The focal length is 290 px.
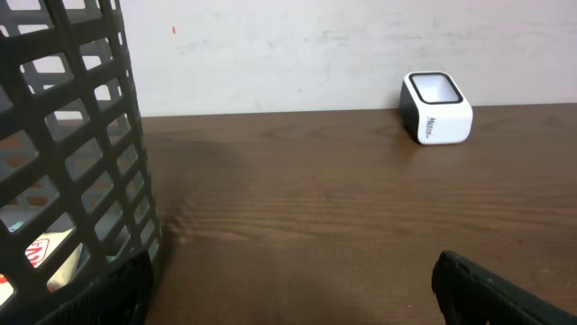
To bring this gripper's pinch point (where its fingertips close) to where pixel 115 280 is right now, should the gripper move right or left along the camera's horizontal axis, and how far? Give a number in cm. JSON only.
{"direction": "left", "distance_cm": 4.5}

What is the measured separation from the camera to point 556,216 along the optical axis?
33.6 cm

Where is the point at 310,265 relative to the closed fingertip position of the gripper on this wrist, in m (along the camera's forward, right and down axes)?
(0.197, 0.021, 0.069)

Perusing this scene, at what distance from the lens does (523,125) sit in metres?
0.534

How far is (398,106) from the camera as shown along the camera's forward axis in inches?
24.27

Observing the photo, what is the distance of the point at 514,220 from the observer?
33.3cm

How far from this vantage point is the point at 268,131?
546 millimetres

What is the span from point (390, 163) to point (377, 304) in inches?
9.27

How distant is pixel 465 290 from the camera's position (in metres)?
0.078

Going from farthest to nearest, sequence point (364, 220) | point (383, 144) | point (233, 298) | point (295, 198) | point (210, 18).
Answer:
1. point (210, 18)
2. point (383, 144)
3. point (295, 198)
4. point (364, 220)
5. point (233, 298)

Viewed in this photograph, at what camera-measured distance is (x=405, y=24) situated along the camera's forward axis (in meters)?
0.532

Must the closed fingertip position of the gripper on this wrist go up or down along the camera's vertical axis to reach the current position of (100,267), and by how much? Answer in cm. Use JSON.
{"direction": "down", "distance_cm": 2.8}

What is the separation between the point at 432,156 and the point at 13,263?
477mm

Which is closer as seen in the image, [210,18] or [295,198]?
[295,198]

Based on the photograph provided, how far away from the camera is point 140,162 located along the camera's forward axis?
220mm

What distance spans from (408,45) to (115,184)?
0.550 m

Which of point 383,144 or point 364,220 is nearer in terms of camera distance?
point 364,220

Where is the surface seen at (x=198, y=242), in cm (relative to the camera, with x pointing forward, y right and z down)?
(32.2, -10.1, 8.7)

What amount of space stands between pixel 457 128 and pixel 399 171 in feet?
0.458

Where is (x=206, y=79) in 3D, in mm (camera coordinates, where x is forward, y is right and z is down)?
(584, -169, -166)

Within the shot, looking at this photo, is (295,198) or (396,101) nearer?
(295,198)

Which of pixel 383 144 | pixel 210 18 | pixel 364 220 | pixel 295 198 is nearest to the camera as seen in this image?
pixel 364 220

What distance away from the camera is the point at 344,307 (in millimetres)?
254

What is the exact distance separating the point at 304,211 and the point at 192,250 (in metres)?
0.135

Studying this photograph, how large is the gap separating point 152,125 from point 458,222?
55.2cm

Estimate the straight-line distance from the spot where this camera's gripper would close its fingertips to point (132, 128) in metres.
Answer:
0.166

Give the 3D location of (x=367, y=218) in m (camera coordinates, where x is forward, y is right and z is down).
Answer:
(0.345, 0.090, 0.066)
